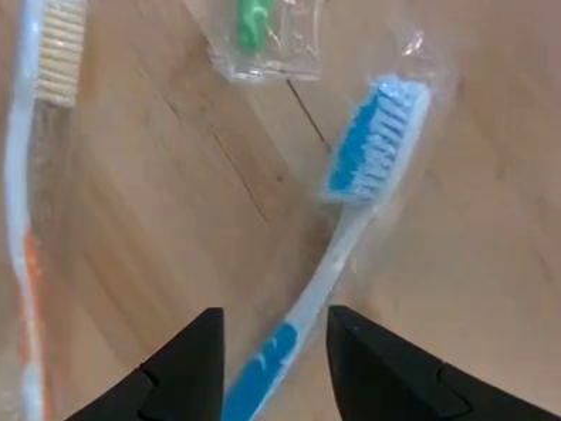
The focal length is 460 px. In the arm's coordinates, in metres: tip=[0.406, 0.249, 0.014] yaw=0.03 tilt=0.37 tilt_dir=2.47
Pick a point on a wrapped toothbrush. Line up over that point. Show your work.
Wrapped toothbrush: at (301, 320)
Where the gripper would land: (294, 318)
Error right in the image: about 0.002 m
Error up in the image: about 0.000 m
Image right, in the arm's axes = (cos(yaw), sin(yaw)) = (cos(0.03), sin(0.03)) = (1.000, 0.030)
Image up, in the arm's axes = (-sin(yaw), cos(yaw)) = (-0.030, 1.000)
Move = error right * image right + error up * image up = 0.002 * (1.000, 0.030) + 0.000 * (-0.030, 1.000) = (0.002, 0.000) m
Target = tip + move = (0.406, 0.249) + (0.002, 0.000) = (0.408, 0.249) m
Distance to move = sqrt(0.002^2 + 0.000^2) = 0.002 m
Lined up before the move (within 0.02 m)? 0.002 < 0.02, so yes
